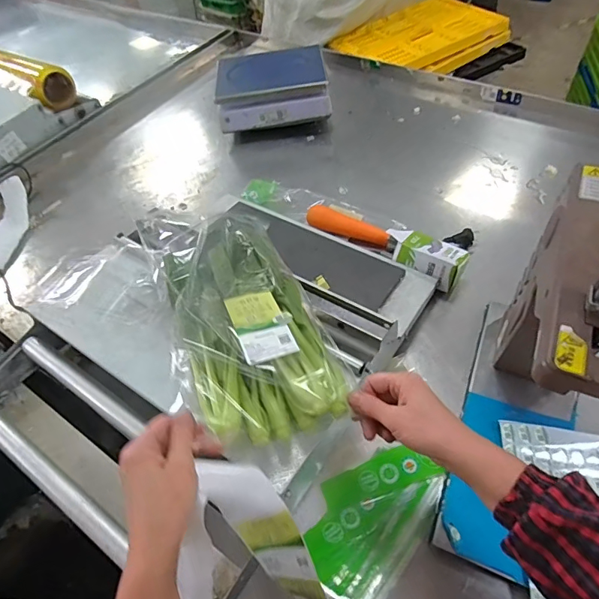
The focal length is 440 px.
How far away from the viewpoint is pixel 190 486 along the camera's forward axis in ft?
1.235

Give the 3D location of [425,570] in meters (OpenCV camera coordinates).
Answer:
(0.167, 0.360, 0.587)

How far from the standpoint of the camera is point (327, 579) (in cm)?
49.9

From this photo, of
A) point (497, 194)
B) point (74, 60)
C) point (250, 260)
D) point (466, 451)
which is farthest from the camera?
point (74, 60)

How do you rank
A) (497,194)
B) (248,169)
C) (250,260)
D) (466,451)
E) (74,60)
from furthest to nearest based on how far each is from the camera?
(74,60), (248,169), (497,194), (250,260), (466,451)

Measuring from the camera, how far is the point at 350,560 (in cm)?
51.3

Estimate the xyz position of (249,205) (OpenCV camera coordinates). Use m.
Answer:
(-0.095, -0.179, 0.843)

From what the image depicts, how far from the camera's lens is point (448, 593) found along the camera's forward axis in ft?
1.882

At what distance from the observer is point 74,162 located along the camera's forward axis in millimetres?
1105

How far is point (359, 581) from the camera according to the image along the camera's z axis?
49.8 cm

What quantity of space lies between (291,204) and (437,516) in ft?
2.029

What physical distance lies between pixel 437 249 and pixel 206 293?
15.51 inches

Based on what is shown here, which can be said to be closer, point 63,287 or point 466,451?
point 466,451

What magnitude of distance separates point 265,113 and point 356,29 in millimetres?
888

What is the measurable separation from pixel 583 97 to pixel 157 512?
2243 mm

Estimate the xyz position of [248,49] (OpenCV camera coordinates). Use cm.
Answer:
(-15.7, -76.0, 134.8)

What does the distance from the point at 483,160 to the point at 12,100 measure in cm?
107.3

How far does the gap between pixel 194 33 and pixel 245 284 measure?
1228mm

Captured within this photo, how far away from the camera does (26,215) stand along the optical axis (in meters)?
0.919

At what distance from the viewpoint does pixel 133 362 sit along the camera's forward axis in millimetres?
572

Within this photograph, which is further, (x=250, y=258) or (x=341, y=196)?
(x=341, y=196)

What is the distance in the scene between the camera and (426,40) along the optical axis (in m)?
1.558

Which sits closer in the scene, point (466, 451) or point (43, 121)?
point (466, 451)
